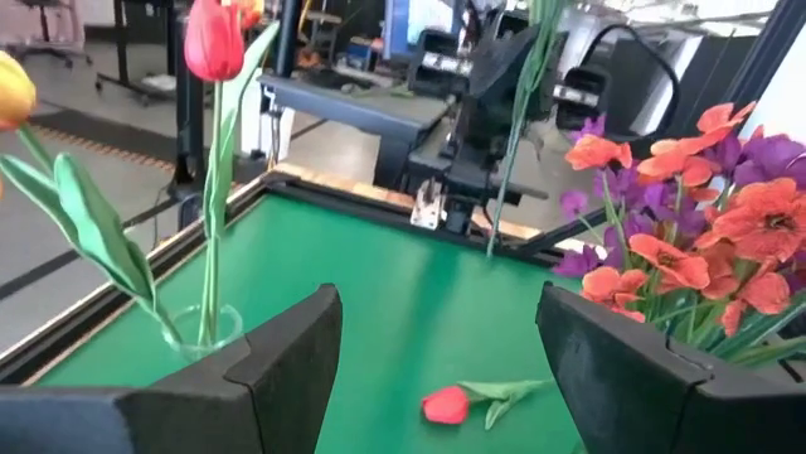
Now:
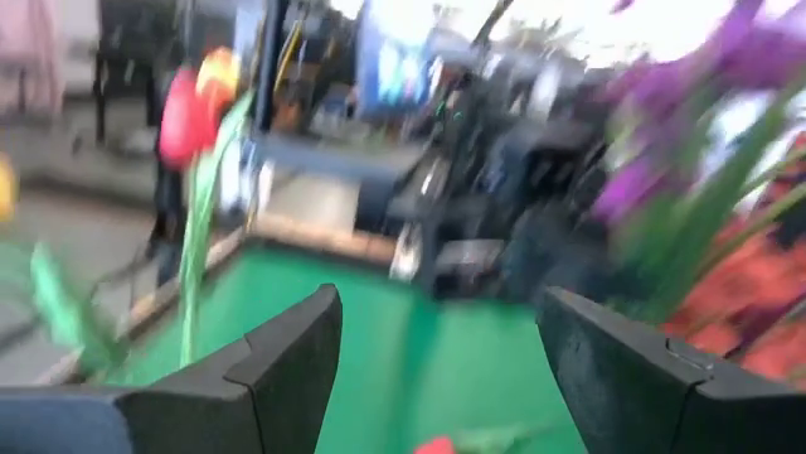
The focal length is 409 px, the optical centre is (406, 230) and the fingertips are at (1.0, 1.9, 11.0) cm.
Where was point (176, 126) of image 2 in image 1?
[201, 44]
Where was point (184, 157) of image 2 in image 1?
[209, 77]
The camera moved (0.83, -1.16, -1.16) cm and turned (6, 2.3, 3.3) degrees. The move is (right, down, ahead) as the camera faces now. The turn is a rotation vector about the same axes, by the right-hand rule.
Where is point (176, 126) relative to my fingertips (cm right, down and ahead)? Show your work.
Same point in image 1: (201, 44)
Lens distortion: small
Without the rotation = (201, 44) rotated by (-6, -2.3, -3.3) degrees = (180, 102)
Disparity in y = 102 - 126 = -24 px
Pixels from centre = 102 - 230 = -128 px
Depth = (focal length * move down - pixels from centre * move ahead) / disparity = (409 * (-1.16) - (-128) * (-1.16)) / (-24) = (-474.44 - 148.48) / (-24) = -622.92 / (-24) = 26.0 cm
Right of the camera ≈ -14.8 cm
Down from the camera ≈ -6.7 cm
From the fingertips = (right, down, depth) - fingertips = (-14.8, -6.7, 26.0) - (1.0, 1.9, 11.0) = (-15.8, -8.6, 15.0) cm
Is that point where the fingertips would close? no
